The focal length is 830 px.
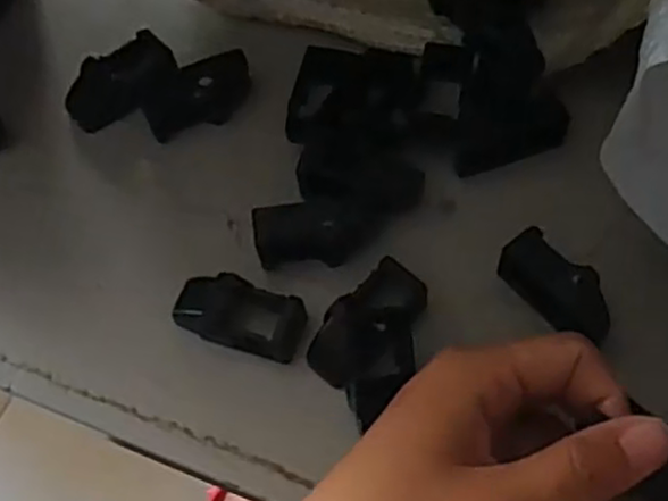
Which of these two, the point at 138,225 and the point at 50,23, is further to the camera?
the point at 50,23

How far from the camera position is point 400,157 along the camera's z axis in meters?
0.345

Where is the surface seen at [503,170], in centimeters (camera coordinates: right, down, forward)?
(7.1, -3.3, 34.5)

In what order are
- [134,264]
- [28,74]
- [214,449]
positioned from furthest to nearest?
1. [28,74]
2. [134,264]
3. [214,449]

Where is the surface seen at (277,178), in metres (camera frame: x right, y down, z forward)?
(-0.024, -0.030, 0.358)

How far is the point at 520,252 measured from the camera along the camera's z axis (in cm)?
31.4

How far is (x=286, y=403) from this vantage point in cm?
30.8

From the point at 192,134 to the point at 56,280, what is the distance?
8.4cm

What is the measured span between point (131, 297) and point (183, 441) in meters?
0.063

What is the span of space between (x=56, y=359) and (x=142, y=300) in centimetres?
3.8

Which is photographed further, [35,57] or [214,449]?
[35,57]

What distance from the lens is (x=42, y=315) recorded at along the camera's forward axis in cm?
33.4

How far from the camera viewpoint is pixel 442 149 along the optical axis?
34.7 cm

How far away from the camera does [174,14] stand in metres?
0.405

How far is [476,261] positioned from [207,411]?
0.394 ft

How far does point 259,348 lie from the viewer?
31.0 centimetres

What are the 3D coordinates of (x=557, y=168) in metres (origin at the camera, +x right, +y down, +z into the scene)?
(0.093, -0.034, 0.341)

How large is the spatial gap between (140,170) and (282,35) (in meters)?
0.093

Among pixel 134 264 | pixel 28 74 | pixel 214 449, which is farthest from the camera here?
pixel 28 74

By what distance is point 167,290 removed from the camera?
0.332 m

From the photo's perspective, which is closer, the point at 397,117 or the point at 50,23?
the point at 397,117

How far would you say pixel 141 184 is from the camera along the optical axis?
0.357 metres

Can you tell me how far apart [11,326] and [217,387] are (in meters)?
0.086
